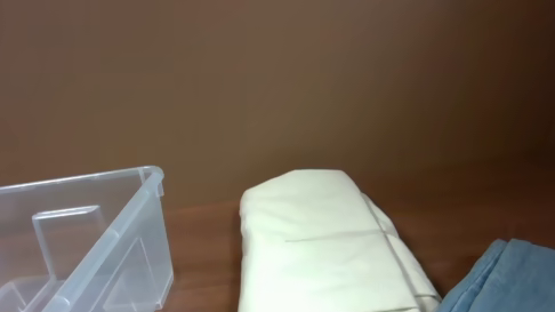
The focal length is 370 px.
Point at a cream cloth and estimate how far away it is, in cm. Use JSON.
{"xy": [339, 296], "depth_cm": 32.3}
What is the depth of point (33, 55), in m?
0.531
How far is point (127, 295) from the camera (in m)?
0.333
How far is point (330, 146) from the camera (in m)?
0.599
